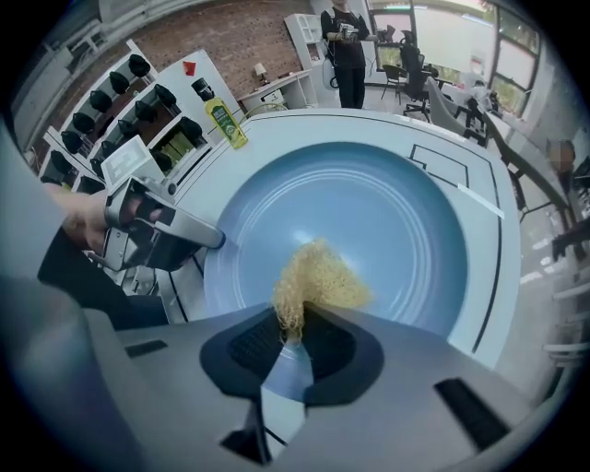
Would pixel 229,120 be farther from the viewpoint than pixel 334,225?
Yes
Is pixel 175,147 less than 230 centimeters from the camera?
Yes
am i right that pixel 306,133 is further from camera than pixel 165,253
Yes
Relative to the camera, is pixel 265,152 nearer than pixel 258,296?
No
